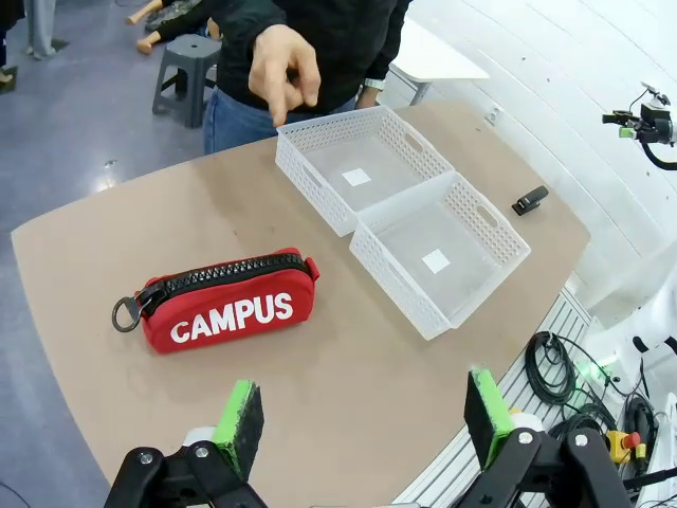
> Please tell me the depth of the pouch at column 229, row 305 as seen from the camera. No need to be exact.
43 cm
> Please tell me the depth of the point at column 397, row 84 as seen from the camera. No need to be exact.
240 cm
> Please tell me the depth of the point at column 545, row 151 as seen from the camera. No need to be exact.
182 cm
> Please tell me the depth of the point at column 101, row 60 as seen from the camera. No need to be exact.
205 cm
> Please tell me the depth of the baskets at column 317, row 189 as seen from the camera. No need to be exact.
60 cm
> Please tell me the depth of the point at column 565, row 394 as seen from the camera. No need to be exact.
74 cm
